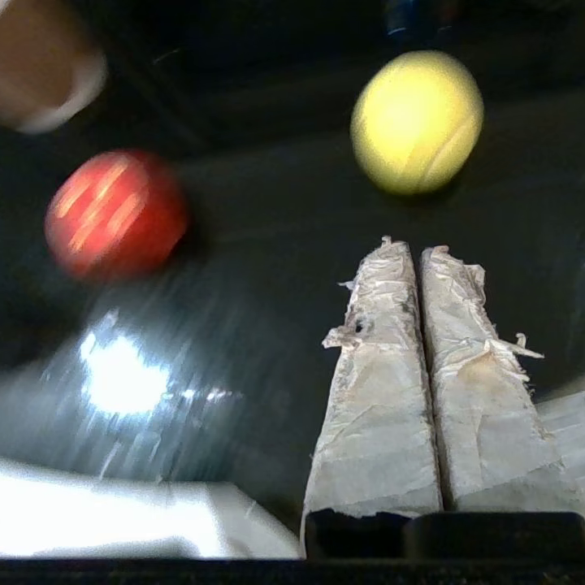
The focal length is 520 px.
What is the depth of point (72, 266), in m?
0.332
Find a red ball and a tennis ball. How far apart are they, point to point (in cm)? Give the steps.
Red ball: at (114, 213), depth: about 28.4 cm
Tennis ball: at (415, 121), depth: about 27.2 cm
Offset across the image: about 16.9 cm
Depth offset = 28.4 - 27.2 = 1.2 cm
Straight-line distance = sqrt(offset across the image^2 + depth offset^2) = sqrt(16.9^2 + 1.2^2) = 16.9 cm
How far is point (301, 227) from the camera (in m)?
0.328
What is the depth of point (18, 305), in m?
0.330
